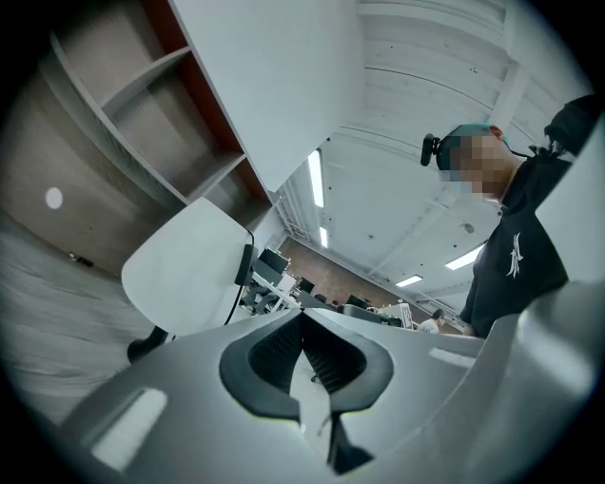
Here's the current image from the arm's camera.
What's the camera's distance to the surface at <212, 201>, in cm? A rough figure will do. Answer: Around 45 cm.
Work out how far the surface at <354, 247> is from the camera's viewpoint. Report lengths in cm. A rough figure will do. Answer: Looks like 389 cm.
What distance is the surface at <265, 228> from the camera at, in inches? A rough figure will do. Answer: Estimated at 180 in.
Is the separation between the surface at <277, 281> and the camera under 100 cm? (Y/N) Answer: N.
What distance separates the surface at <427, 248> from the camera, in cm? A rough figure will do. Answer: The surface at <427, 248> sits about 214 cm away.
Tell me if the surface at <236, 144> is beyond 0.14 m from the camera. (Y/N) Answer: Y.
